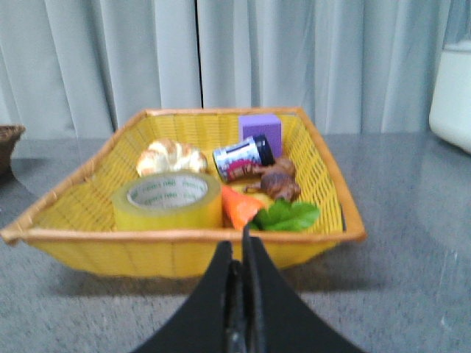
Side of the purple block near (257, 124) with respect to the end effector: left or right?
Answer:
Right.
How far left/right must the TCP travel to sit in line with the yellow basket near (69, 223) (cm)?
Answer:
16.2 centimetres to the left.
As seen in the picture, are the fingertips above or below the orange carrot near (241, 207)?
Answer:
Below.
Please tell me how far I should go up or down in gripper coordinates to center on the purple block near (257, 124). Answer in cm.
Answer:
5.7 centimetres down.
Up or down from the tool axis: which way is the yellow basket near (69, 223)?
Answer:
Down.
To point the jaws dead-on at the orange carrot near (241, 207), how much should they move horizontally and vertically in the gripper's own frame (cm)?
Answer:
0.3 centimetres to the right; 9.6 centimetres down.
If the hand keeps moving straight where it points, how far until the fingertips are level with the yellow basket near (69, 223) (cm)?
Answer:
21.0 centimetres.
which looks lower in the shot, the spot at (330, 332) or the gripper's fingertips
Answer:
The spot at (330, 332).
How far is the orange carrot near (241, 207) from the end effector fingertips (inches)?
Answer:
9.9 inches.
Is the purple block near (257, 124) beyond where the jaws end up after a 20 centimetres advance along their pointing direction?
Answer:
Yes.
